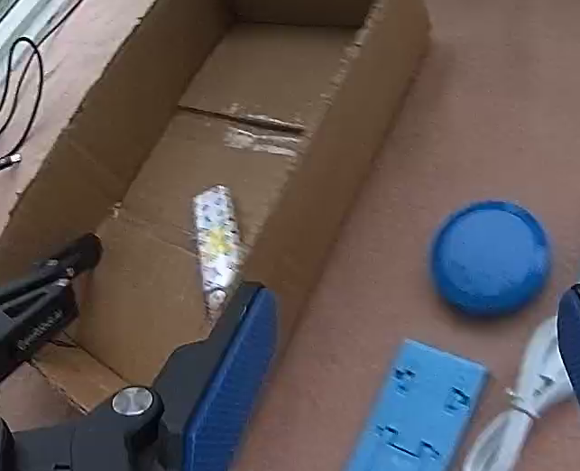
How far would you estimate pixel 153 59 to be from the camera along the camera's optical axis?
34.5cm

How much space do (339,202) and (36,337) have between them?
0.517ft

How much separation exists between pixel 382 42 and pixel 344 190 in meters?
0.071

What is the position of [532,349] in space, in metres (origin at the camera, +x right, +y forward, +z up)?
(0.087, 0.190, -0.045)

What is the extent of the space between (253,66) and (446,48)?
12.5 centimetres

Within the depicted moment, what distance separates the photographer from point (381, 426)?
216 millimetres

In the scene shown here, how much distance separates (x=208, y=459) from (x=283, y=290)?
152 mm

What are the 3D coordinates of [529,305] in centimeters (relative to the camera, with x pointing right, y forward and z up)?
(9.6, 21.3, -3.1)

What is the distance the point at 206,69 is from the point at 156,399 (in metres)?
0.319

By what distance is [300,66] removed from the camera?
12.99 inches

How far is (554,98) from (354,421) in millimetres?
181

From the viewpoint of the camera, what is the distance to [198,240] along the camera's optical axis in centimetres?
28.4

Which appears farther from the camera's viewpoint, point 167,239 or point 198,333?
point 167,239

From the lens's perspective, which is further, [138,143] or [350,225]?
[138,143]

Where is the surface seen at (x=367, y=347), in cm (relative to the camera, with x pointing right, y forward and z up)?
(3.2, 23.9, -4.9)

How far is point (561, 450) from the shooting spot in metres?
0.183

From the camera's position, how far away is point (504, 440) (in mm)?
181

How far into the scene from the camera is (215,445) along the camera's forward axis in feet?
0.283

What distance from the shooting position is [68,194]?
323 mm

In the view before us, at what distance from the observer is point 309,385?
24.3cm

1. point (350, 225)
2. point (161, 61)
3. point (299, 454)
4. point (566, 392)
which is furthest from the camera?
point (161, 61)

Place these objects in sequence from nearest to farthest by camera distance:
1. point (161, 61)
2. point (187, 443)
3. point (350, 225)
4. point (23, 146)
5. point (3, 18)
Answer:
point (187, 443) → point (350, 225) → point (161, 61) → point (23, 146) → point (3, 18)
